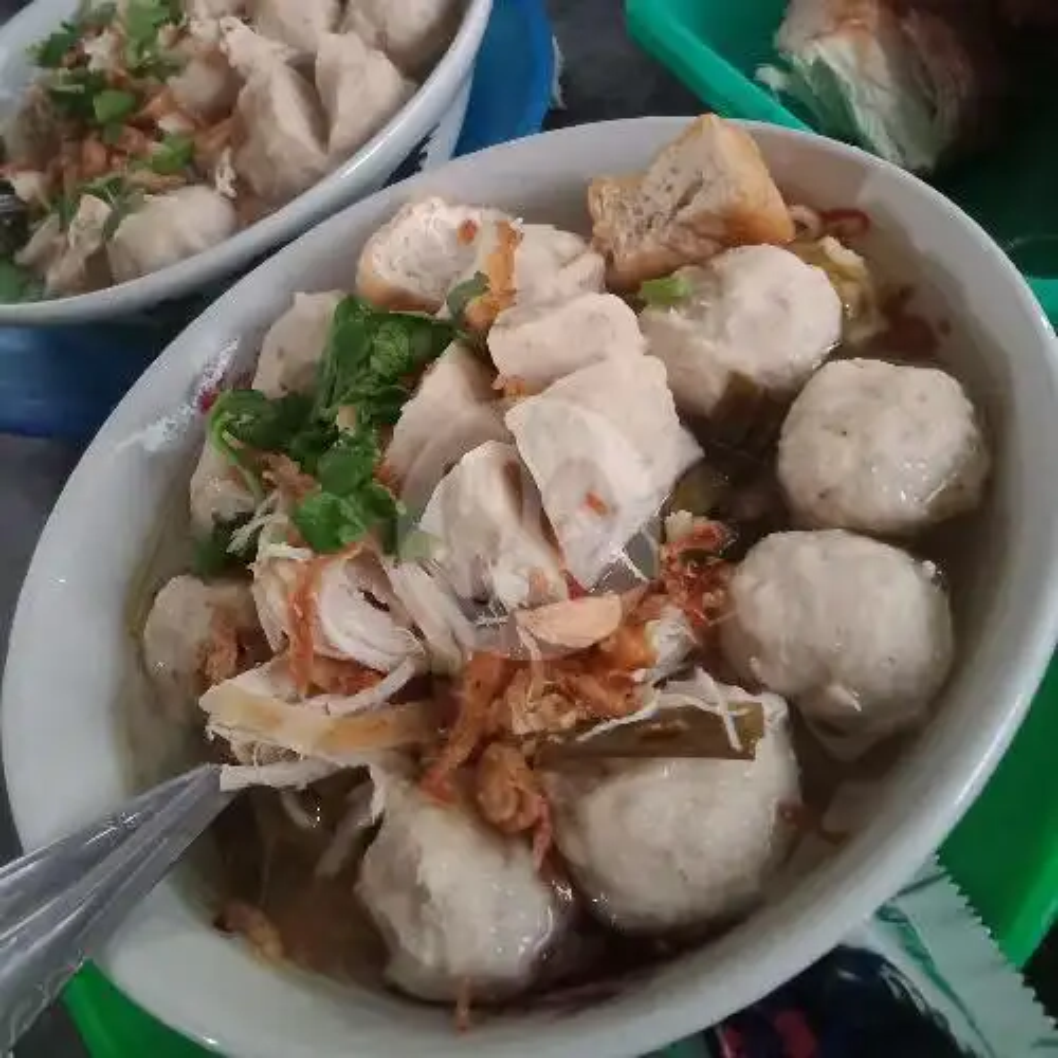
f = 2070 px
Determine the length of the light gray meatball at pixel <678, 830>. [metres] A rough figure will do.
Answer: 0.04 metres
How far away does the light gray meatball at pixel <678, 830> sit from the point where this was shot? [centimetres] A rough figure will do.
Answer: 32 centimetres
